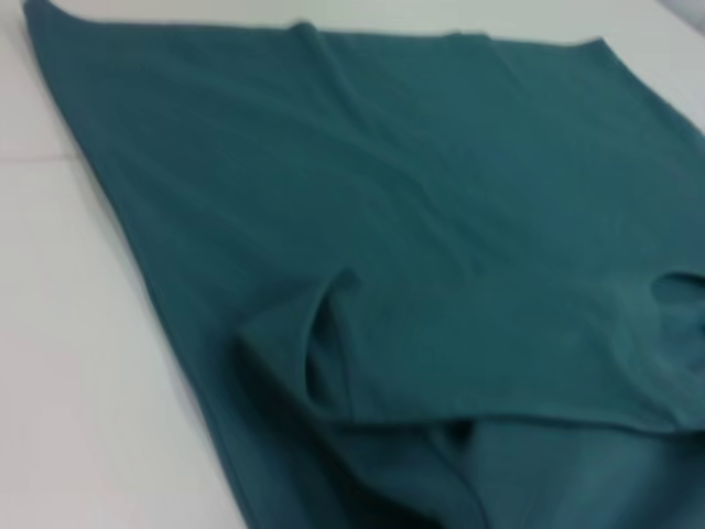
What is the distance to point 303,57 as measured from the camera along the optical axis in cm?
45.7

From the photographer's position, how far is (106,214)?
30.2 centimetres

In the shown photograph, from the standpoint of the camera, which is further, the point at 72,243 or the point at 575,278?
the point at 575,278

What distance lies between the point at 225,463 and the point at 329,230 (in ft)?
0.459

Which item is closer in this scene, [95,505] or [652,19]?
[95,505]

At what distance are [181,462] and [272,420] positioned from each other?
36 mm

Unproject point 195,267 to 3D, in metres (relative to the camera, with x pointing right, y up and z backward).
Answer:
(-0.066, 0.001, -0.295)

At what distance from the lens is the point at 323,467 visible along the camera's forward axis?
0.248m

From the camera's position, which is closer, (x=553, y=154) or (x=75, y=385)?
(x=75, y=385)

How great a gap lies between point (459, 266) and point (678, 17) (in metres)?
0.711

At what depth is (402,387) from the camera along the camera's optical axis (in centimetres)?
28.0

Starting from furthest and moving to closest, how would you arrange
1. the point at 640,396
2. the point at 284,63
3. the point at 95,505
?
the point at 284,63, the point at 640,396, the point at 95,505

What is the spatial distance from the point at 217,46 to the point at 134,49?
2.18 inches

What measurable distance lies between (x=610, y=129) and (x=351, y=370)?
36.5 cm

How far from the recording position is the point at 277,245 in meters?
0.320

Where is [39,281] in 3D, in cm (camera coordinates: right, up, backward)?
(-12.1, -0.5, -26.7)

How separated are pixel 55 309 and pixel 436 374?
15.8 cm

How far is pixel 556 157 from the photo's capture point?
47.6 centimetres

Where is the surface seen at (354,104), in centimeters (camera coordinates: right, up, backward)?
(0.6, 10.7, -43.6)

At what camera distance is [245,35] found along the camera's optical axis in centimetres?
45.4

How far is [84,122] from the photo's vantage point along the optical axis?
13.30 inches

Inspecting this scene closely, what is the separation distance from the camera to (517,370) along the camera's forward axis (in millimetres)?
313

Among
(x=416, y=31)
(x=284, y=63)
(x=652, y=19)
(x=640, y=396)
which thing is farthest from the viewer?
(x=652, y=19)
